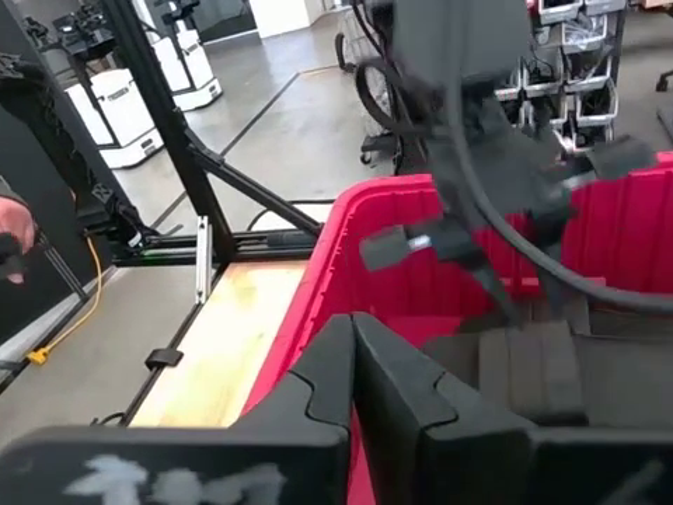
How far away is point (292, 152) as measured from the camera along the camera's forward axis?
3451mm

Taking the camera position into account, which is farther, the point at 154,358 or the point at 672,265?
the point at 154,358

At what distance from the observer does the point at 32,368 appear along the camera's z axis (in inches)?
85.38

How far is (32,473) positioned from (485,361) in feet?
1.341

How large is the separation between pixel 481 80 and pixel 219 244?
0.669 meters

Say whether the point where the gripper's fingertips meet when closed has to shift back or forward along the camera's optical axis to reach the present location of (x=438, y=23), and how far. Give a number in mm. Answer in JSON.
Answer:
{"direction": "forward", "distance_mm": 112}

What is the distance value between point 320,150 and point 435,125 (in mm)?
3118

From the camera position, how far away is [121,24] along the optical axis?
0.602 meters

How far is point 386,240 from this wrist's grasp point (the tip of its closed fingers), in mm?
211

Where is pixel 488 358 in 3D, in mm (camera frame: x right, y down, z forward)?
(132, 92, 405)

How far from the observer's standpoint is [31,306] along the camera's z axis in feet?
7.742

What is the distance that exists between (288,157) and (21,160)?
1734mm

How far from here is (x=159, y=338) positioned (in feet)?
6.935

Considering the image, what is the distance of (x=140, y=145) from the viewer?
12.945 ft

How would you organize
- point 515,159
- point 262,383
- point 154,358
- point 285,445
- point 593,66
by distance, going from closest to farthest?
point 285,445, point 515,159, point 262,383, point 154,358, point 593,66

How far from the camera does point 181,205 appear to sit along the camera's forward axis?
3151 mm

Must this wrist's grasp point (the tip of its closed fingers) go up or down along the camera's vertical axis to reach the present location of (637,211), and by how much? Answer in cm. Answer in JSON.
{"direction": "up", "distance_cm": 5.9}

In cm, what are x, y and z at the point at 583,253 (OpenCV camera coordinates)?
(25.8, 0.1, 49.3)

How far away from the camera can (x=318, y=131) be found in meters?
3.655

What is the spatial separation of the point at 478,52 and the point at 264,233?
2.262 ft

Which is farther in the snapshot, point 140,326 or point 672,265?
point 140,326

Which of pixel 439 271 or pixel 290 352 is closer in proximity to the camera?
pixel 290 352

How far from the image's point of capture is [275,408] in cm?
6.1

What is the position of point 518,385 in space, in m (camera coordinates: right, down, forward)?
(0.142, 0.104, 0.366)

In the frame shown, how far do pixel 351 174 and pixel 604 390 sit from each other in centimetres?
263.8

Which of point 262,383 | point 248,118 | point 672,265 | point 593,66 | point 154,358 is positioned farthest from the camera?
point 248,118

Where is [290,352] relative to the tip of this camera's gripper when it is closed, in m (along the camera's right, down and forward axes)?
(-0.039, 0.060, 0.249)
